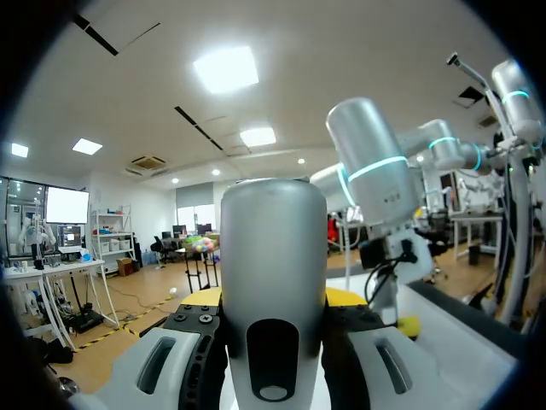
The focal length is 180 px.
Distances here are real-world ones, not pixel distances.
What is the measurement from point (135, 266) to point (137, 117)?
3.453 meters

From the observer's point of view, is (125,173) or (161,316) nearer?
(161,316)

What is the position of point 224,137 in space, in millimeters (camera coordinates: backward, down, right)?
(-3063, -1376, -975)

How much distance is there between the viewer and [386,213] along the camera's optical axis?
0.674 feet

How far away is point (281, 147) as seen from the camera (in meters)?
3.859

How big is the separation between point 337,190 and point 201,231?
534.2cm

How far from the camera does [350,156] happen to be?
23.3 cm

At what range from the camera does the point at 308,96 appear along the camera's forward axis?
6.962 feet

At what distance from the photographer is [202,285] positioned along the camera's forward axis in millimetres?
2576

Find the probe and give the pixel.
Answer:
[273, 257]

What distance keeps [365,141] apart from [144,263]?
568.0 centimetres

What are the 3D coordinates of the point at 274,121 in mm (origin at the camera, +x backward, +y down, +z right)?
(-2751, -1488, -51)

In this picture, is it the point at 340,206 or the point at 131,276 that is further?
the point at 131,276

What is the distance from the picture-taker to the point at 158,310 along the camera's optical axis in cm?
164.9

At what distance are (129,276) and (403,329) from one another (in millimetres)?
4593

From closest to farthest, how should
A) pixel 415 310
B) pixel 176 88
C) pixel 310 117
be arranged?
pixel 415 310 < pixel 176 88 < pixel 310 117

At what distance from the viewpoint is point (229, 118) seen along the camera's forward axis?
2.475 metres

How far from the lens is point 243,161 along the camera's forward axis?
4.277 m
